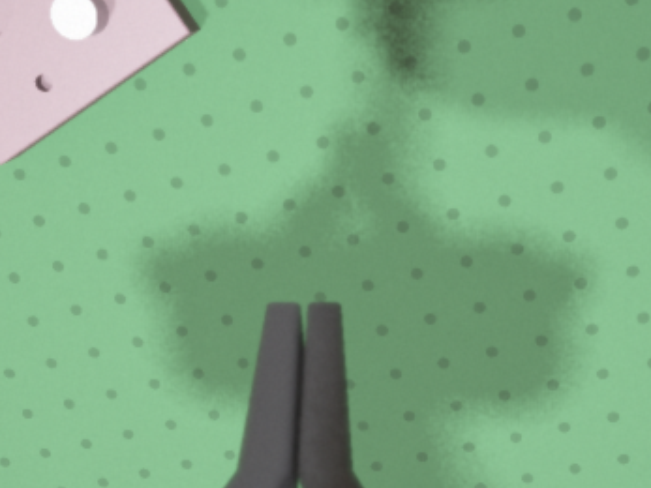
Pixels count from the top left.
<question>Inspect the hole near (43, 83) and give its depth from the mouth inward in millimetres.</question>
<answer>4</answer>
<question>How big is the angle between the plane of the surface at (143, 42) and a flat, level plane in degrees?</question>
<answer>0</answer>
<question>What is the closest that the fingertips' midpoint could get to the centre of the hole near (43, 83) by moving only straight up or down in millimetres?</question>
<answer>102</answer>
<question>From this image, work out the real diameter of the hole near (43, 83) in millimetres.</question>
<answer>6</answer>
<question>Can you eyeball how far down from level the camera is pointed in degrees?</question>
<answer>69</answer>
